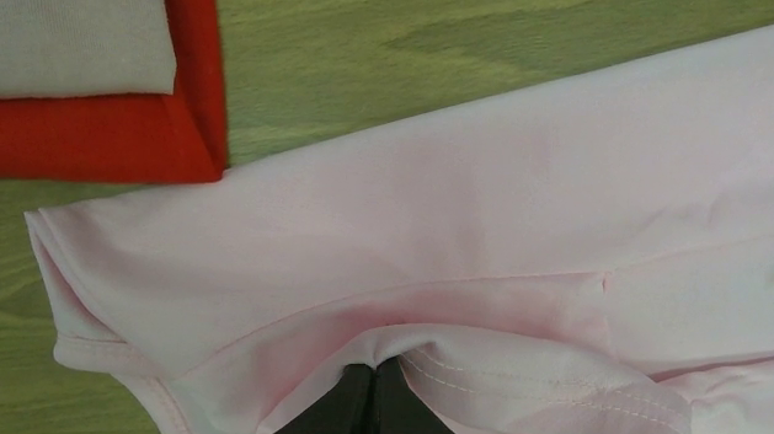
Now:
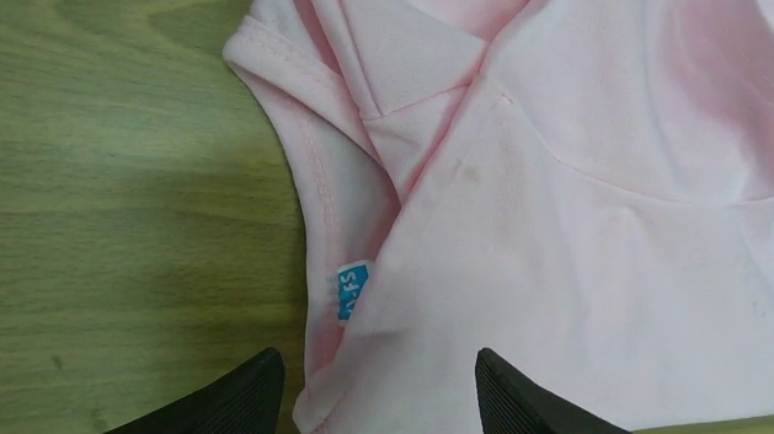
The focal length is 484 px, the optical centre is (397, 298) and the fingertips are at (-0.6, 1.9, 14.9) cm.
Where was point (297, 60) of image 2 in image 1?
[104, 351]
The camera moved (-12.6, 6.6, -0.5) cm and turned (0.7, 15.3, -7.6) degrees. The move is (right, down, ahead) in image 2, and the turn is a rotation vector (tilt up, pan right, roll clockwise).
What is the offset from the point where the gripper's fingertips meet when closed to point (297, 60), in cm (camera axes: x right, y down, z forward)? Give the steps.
In image 1: (104, 351)
Lens distortion: small
Corrected for the turn = (104, 351) rotated by (-0.7, -15.3, 7.6) degrees = (-120, 312)
Parallax in x = -120 - 297 = -417 px
Pixels from centre = -120 - 397 = -517 px
Depth = (focal length * move right - pixels from centre * move ahead) / parallax = (484 * (-12.6) - (-517) * (-0.5)) / (-417) = (-6098.4 - 258.5) / (-417) = -6356.9 / (-417) = 15.2 cm
Right of the camera = (x - centre x) * depth / focal length = (297 - 397) * 15.2 / 484 = -3.1 cm
Down from the camera = (y - centre y) * depth / focal length = (60 - 298) * 15.2 / 484 = -7.5 cm
From the fingertips = (right, down, depth) - fingertips = (-3.1, -7.5, 15.2) - (-0.6, 1.9, 14.9) = (-2.5, -9.4, 0.3) cm
Between the fingers? no
